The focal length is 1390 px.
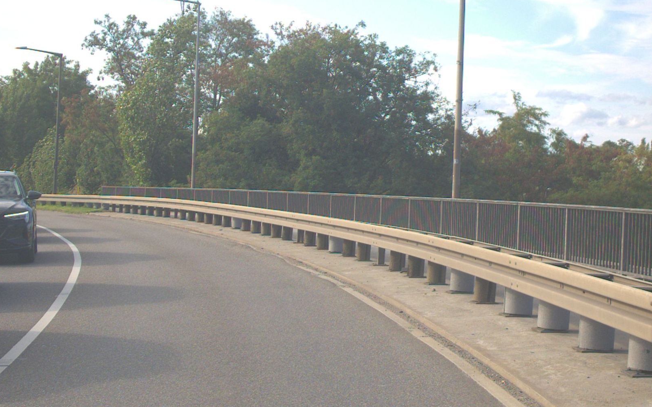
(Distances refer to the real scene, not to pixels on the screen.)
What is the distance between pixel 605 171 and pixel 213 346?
54339mm

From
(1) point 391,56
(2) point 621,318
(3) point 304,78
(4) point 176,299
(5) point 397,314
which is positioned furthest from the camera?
(1) point 391,56

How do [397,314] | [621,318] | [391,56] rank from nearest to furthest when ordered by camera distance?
[621,318]
[397,314]
[391,56]

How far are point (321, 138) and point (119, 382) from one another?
153ft

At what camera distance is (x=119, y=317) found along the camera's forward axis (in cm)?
1476

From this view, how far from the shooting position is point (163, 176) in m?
64.6

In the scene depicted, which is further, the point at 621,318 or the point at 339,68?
the point at 339,68

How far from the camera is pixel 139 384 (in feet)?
33.2

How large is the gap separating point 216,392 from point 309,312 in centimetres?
558

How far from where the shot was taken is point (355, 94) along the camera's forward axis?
5701cm

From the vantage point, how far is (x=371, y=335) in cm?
1304

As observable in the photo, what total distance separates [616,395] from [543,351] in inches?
86.7

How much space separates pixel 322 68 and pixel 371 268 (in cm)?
3661

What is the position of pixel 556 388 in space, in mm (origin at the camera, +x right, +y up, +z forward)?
(1559, -1245, 9411)

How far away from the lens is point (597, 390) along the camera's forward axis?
9.26 metres

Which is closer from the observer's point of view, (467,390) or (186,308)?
(467,390)

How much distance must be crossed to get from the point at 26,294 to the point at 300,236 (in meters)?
13.4

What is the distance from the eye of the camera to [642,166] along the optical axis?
60783 mm

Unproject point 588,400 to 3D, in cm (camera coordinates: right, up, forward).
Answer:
(170, -127, 901)

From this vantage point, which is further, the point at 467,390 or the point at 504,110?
the point at 504,110

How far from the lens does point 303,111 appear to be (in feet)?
189

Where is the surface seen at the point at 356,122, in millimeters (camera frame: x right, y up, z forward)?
(1262, 3278, 56657)

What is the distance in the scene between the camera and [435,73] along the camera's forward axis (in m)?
60.4
